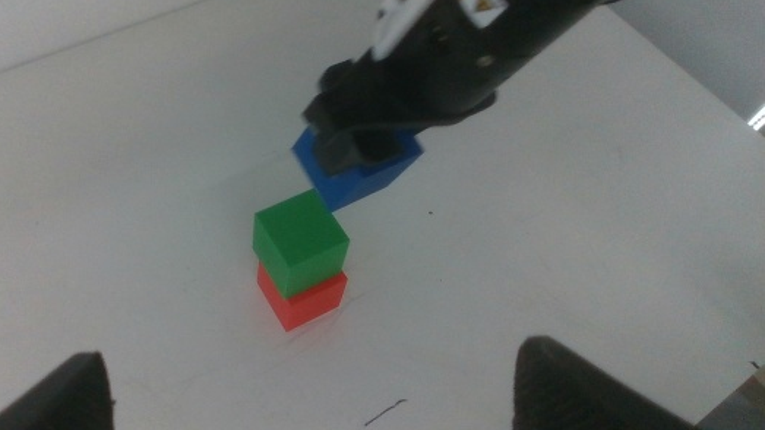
### Along the approach direction, how far is the blue cube @ 344,183 past the fingertips? Don't use digits.
Twenty-five centimetres.

### Which way should the end effector shift to line up with the blue cube @ 344,183, left or right?
Right.

